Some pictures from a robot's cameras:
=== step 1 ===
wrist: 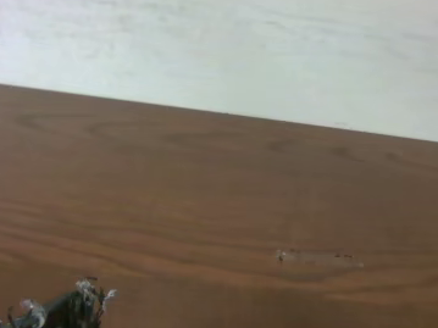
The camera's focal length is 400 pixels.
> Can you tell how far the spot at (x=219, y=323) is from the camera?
About 288 mm.
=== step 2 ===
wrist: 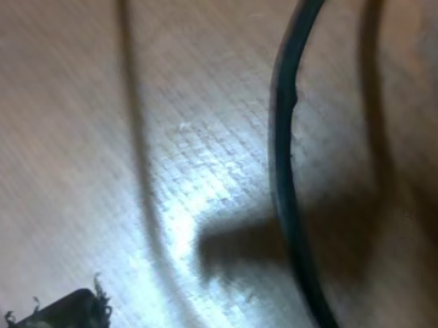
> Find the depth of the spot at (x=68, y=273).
About 147 mm.
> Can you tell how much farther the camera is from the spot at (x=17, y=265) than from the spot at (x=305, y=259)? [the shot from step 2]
About 51 mm.
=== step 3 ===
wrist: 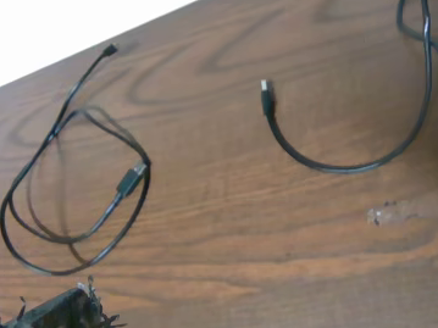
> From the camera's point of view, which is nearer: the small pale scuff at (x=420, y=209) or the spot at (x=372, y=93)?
The small pale scuff at (x=420, y=209).
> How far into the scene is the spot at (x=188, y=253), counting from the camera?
About 374 mm.
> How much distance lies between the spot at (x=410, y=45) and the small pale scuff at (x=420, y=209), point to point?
About 148 mm.
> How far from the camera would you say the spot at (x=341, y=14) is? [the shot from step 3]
About 380 mm.
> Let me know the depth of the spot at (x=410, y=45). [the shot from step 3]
About 329 mm.
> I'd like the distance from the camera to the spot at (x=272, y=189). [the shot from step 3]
About 351 mm.
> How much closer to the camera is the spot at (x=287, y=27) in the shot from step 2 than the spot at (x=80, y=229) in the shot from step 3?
356 mm.
